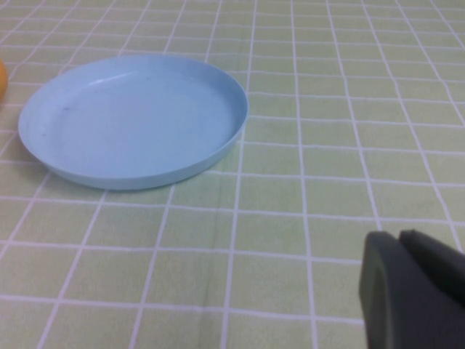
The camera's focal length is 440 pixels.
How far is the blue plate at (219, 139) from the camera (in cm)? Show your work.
True size ≈ 17.8 cm
Opposite edges: (19, 134), (247, 111)
Size in the image = √((247 − 19)² + (134 − 111)²) = 229 px
Depth = focal length × true size ÷ size in the image = 440 × 17.8 ÷ 229 = 34.2 cm
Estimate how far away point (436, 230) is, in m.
0.297
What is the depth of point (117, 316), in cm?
24.4
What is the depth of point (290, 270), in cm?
27.0
